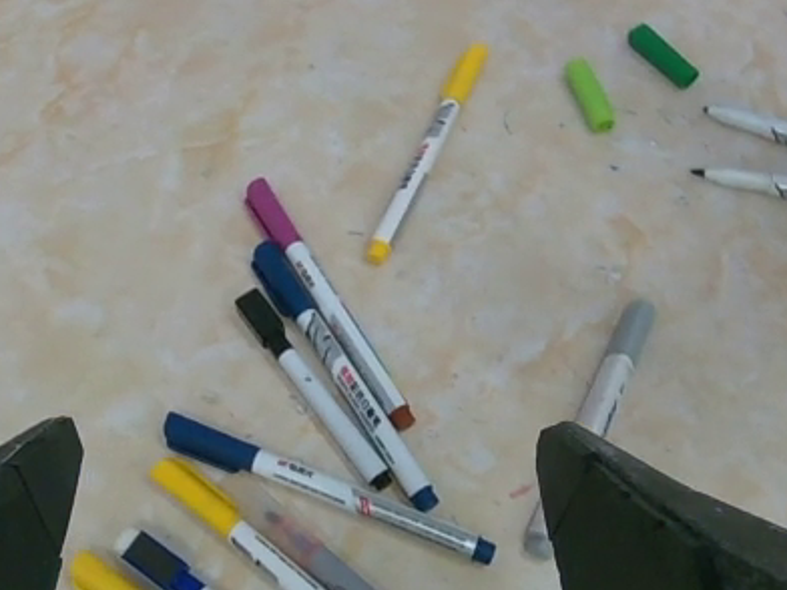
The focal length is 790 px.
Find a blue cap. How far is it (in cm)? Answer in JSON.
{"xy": [195, 440], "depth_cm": 32.0}
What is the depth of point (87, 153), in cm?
40.4
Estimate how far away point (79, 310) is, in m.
0.36
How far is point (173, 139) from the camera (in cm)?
40.5
